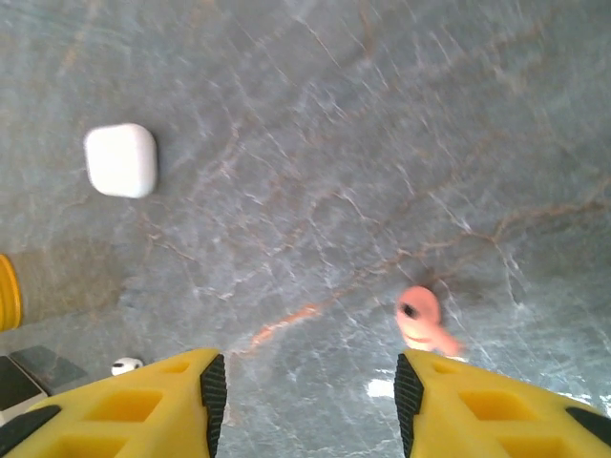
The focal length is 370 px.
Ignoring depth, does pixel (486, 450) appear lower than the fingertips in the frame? Yes.
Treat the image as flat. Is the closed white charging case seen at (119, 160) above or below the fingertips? The closed white charging case seen at (119, 160) appears above the fingertips in the image.
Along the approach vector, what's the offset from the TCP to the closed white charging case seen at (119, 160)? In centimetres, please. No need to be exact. 15 cm more.
